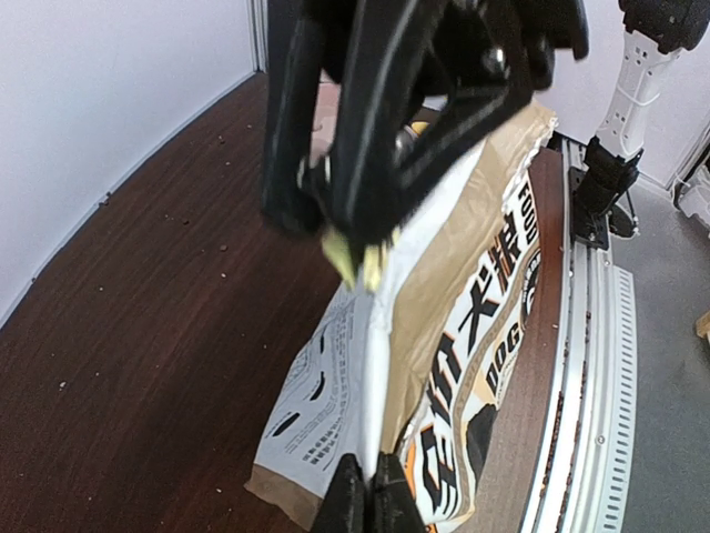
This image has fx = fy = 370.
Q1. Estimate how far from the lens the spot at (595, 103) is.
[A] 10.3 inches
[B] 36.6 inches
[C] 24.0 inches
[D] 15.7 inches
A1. [C]

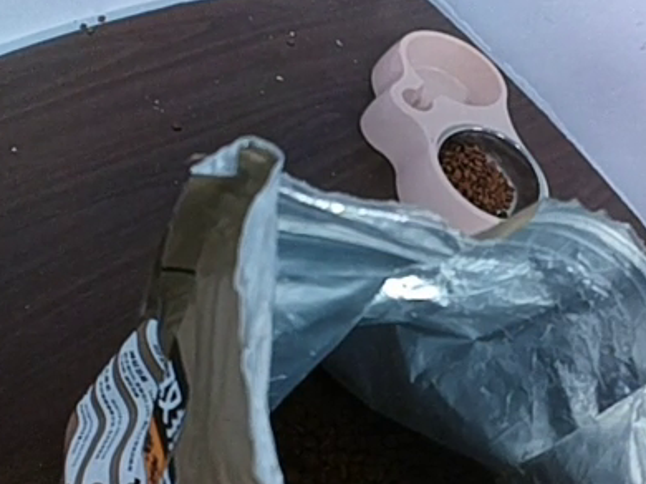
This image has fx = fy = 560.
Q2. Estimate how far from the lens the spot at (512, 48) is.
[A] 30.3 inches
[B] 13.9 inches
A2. [A]

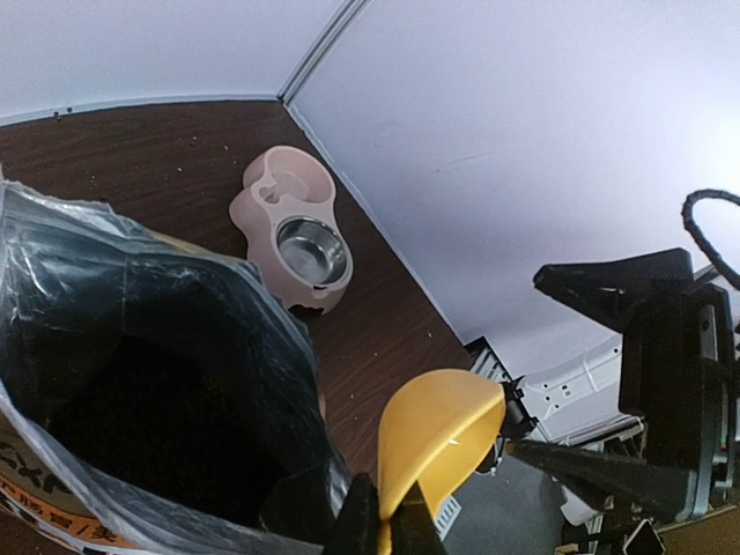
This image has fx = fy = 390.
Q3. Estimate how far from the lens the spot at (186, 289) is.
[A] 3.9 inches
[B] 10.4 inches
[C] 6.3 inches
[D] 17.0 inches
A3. [C]

